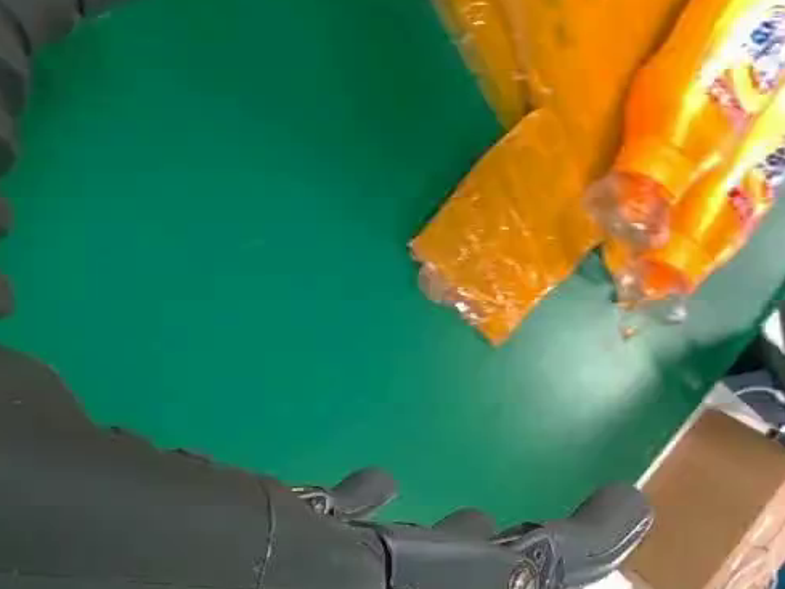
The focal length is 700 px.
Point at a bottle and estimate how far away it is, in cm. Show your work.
Location: (702, 87)
Opposite edges: (658, 53), (754, 118)
Size in pixels = √((754 − 658)² + (118 − 53)²) = 116 px
Physical size ≈ 7.5 cm
Depth = focal length × physical size ÷ size in pixels = 700 × 7.5 ÷ 116 = 45.3 cm
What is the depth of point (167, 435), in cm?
35.7
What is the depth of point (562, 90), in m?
0.428
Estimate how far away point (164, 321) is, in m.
0.330
